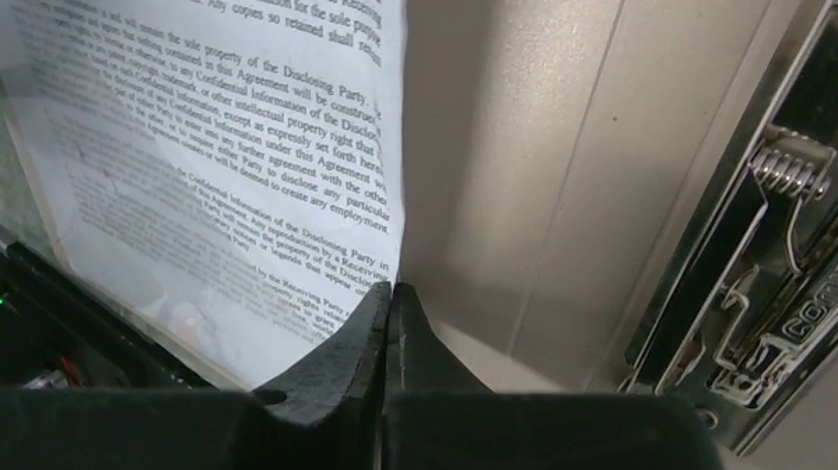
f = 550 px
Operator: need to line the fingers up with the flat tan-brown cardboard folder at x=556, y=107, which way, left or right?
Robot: right
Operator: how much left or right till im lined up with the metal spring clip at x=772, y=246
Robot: 6.7 cm right
